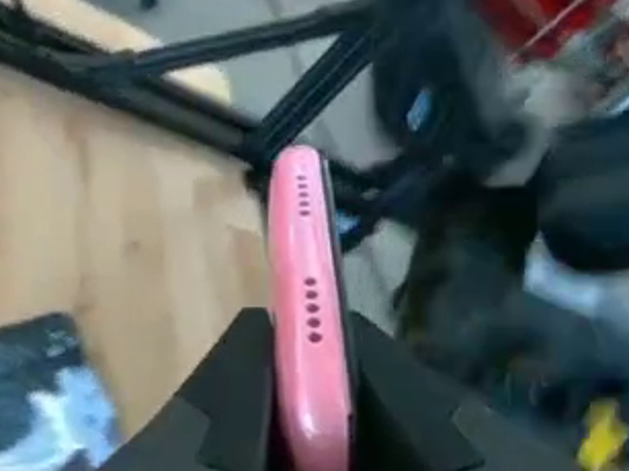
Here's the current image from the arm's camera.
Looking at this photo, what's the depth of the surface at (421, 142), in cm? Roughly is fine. Roughly 33 centimetres.
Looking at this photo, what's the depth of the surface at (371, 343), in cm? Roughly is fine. Roughly 9 centimetres.
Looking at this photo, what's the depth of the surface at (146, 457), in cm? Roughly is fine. Roughly 6 centimetres.
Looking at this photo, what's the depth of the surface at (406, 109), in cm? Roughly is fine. Roughly 33 centimetres.
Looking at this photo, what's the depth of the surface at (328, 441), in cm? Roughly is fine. Roughly 8 centimetres.
